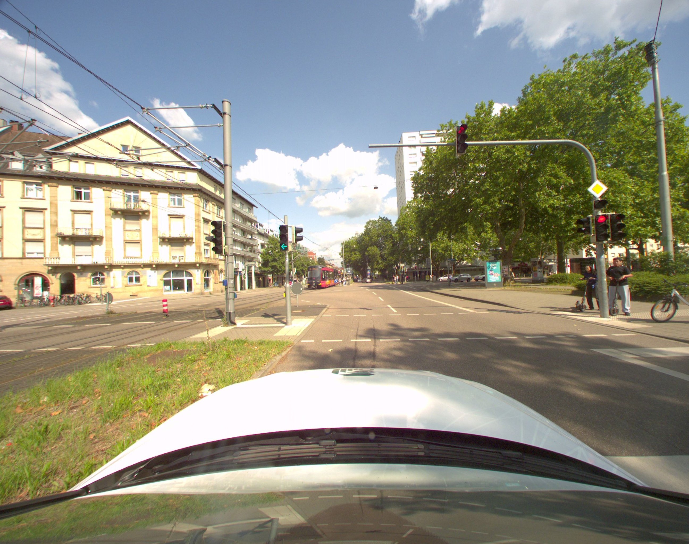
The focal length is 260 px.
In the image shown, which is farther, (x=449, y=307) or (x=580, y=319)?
(x=449, y=307)

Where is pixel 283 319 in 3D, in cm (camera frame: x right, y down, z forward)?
(-243, 178, 954)

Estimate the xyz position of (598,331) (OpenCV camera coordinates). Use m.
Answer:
(6.22, 1.50, 6.43)

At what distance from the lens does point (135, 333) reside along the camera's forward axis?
8004 millimetres

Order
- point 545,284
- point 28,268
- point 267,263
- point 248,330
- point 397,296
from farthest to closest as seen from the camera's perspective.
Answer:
point 267,263
point 28,268
point 545,284
point 397,296
point 248,330

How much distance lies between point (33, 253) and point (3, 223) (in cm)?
416

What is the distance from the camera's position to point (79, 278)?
32350mm

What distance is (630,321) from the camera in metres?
7.22

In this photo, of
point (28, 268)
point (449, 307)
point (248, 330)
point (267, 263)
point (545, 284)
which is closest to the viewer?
point (248, 330)

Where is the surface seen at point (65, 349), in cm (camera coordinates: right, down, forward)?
(-693, 190, 629)

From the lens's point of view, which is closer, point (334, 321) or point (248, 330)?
point (248, 330)

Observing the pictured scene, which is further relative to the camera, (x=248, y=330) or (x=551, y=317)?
(x=551, y=317)

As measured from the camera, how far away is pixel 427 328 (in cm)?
733

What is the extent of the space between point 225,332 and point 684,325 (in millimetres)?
11838

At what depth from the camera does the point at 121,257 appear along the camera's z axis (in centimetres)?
3394

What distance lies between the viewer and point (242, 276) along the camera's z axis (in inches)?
2393

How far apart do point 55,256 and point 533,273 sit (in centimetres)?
5640

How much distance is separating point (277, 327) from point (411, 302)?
9.33 metres

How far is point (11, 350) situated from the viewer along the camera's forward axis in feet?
20.9

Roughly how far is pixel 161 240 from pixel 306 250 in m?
22.5

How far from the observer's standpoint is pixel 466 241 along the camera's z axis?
57.9m

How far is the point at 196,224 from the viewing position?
37.6m

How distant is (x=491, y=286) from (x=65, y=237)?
47.9 m
